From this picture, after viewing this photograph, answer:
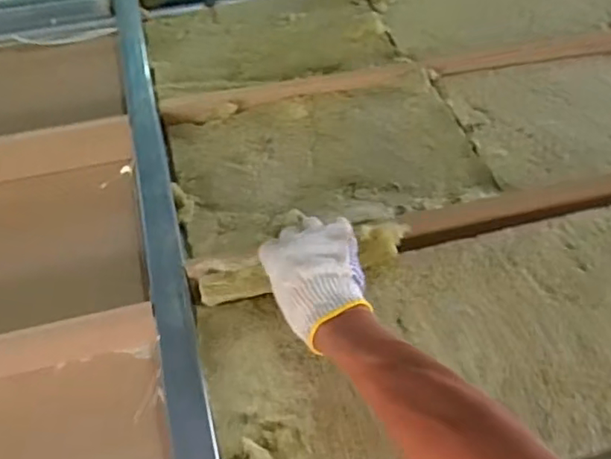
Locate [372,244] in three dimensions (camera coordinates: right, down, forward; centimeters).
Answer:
(7.0, 1.5, 62.0)

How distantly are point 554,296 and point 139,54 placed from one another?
0.694 meters

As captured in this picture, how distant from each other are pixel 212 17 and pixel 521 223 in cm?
63.8

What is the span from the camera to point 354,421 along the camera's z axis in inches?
21.64

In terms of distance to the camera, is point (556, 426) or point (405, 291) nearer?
point (556, 426)

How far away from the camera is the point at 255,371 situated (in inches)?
23.10

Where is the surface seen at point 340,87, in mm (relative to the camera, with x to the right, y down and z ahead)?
(53, -213, 893)

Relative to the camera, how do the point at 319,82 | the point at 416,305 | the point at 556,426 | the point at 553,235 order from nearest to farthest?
the point at 556,426 < the point at 416,305 < the point at 553,235 < the point at 319,82

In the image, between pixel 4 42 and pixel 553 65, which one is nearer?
pixel 553 65

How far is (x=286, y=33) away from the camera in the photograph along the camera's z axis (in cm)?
98.7

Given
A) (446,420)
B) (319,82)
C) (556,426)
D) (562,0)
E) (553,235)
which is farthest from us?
(562,0)

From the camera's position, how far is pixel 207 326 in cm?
62.2

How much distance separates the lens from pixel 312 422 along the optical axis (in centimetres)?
55.0

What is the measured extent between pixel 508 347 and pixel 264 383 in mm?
248

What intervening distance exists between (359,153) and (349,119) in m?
0.065

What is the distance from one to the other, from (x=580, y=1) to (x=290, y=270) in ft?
2.689

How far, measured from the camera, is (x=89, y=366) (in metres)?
0.640

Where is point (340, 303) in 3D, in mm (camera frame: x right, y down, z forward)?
(31, 66, 526)

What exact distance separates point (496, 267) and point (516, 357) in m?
0.111

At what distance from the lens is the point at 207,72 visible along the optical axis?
3.049 ft

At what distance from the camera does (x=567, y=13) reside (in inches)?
39.90

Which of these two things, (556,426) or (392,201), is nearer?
(556,426)

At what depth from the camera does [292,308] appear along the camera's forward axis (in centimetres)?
54.1
